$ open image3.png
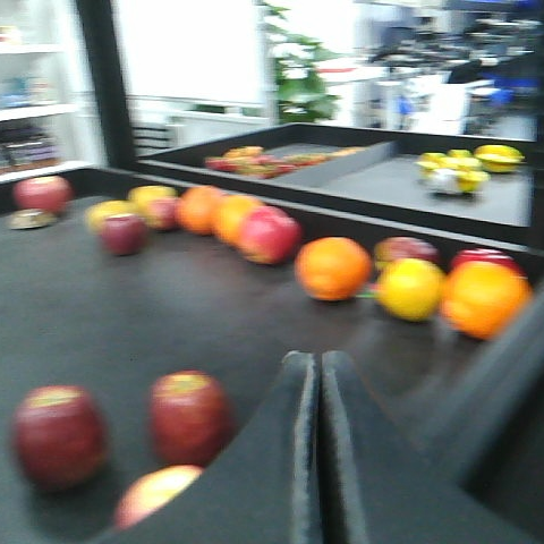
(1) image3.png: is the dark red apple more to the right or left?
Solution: Left
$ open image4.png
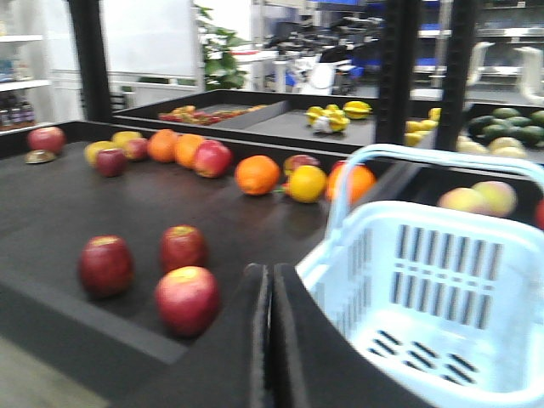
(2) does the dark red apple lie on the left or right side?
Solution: Left
